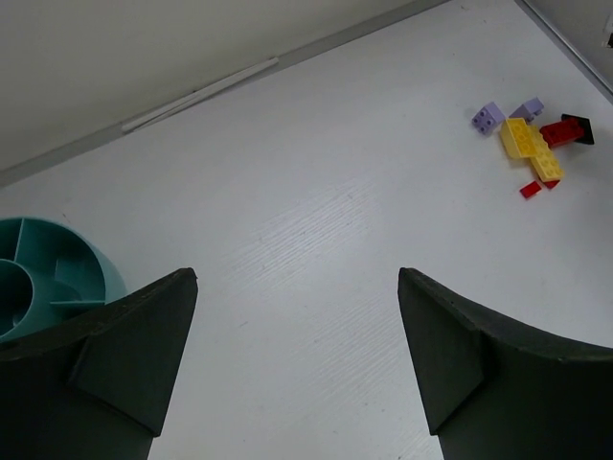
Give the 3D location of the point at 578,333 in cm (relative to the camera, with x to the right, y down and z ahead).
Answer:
(34.3, 12.5, 47.1)

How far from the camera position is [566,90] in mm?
615

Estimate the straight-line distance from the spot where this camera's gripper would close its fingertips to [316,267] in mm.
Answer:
294

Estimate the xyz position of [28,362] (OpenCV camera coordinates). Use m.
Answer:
(-0.048, 0.022, 0.063)

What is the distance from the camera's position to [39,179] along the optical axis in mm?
423

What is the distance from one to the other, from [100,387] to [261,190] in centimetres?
39.1

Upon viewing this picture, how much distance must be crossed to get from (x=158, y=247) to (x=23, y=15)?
238 mm

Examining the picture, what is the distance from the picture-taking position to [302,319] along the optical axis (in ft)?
1.379

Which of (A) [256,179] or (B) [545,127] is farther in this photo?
(B) [545,127]

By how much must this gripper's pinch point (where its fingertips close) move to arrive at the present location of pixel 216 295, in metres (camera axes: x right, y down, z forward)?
(-0.096, 0.050, 0.264)

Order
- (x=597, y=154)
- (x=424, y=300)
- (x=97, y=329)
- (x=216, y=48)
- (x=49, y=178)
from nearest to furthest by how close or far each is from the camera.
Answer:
(x=97, y=329) < (x=424, y=300) < (x=49, y=178) < (x=216, y=48) < (x=597, y=154)

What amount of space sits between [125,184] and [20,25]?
17.1cm

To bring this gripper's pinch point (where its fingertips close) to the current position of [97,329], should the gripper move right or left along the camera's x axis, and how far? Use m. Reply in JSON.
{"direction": "left", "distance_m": 0.043}

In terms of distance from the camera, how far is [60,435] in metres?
0.072

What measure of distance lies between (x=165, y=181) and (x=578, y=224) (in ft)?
1.851

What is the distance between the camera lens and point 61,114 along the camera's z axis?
0.433 meters

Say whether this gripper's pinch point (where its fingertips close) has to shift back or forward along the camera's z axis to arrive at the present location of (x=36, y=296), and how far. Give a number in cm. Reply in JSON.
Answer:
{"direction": "forward", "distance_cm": 13.5}

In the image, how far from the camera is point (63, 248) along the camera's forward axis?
368 millimetres

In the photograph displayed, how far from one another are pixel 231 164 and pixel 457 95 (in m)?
0.362

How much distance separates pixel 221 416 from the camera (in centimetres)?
37.5

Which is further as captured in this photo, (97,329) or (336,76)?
(336,76)

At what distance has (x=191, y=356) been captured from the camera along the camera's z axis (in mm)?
389

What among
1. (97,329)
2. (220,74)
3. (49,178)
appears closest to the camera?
(97,329)

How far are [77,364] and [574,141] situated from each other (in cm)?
70.3

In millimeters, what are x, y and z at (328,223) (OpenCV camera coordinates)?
(23, -14, 464)

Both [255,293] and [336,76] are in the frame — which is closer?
[255,293]

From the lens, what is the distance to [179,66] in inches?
18.76
